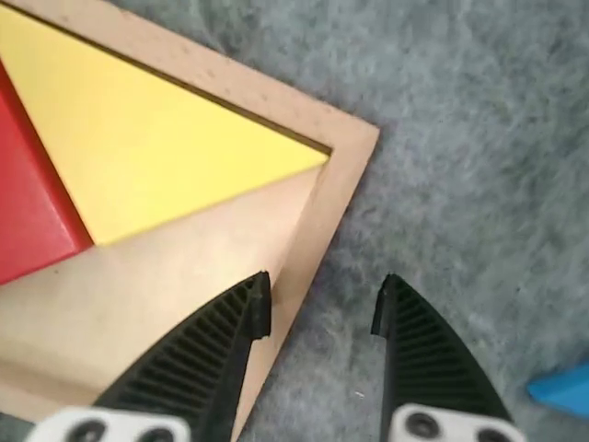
How much distance separates the camera from the point at (235,176) in inches? Return JSON. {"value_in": 4.6}
How much distance separates the camera from the point at (46,235) in inches? Return JSON. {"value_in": 4.5}
How much distance separates the camera from the point at (514,290) in inches? Return JSON. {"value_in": 5.3}
How much distance separates the camera from the point at (504,49) in inches? Return JSON. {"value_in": 4.6}
How much distance separates the camera from the point at (556,272) in inches? Return JSON. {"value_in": 5.3}
How much distance separates the camera from the point at (209,411) in inches? Return JSON. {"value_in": 3.1}
Please tell me the depth of the point at (445,401) as seen from the camera. (in inches) Return JSON. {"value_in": 3.2}
